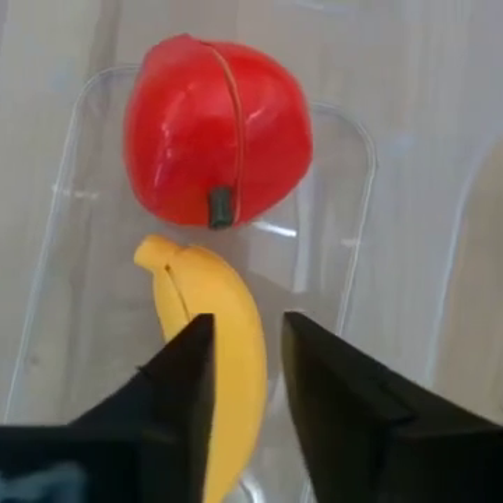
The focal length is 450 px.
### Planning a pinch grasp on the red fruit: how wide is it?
Close to 54 millimeters.

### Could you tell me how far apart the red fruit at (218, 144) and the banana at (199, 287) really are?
Just about 45 millimeters.

